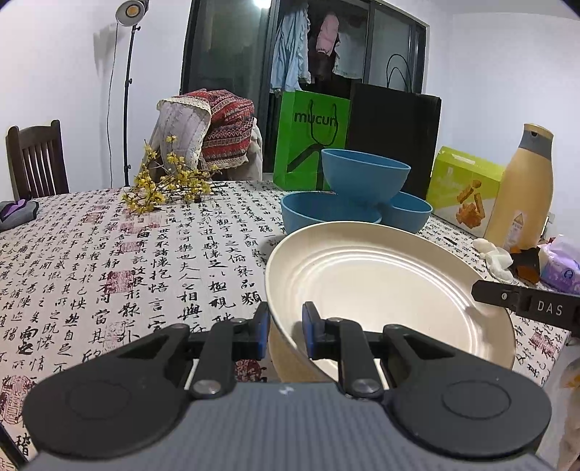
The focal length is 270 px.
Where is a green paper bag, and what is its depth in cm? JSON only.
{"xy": [313, 125], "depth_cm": 68.0}
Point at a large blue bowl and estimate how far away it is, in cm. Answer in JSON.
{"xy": [369, 179], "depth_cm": 37.5}
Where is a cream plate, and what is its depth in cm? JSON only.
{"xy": [375, 275], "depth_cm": 23.8}
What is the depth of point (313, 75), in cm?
262.3
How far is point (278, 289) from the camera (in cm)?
17.9
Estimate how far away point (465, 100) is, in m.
2.232
